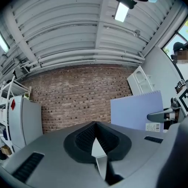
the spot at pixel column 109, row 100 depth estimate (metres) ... 1.2
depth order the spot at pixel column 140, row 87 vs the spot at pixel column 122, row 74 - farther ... spot at pixel column 122, row 74
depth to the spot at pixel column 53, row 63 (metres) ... 1.1
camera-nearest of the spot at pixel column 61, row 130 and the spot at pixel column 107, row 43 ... spot at pixel column 61, row 130
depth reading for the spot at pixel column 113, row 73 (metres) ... 1.5
